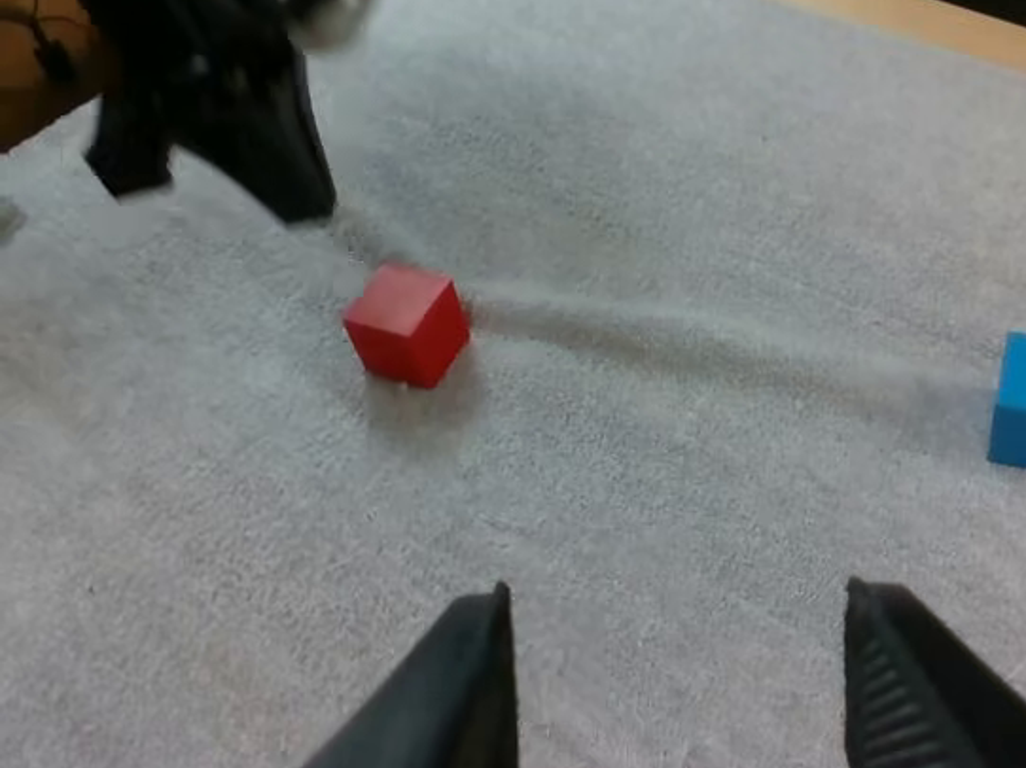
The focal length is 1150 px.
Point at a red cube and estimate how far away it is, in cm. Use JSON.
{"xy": [406, 326], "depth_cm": 52.5}
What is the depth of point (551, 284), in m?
0.59
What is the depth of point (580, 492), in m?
0.50
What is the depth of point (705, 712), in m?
0.43
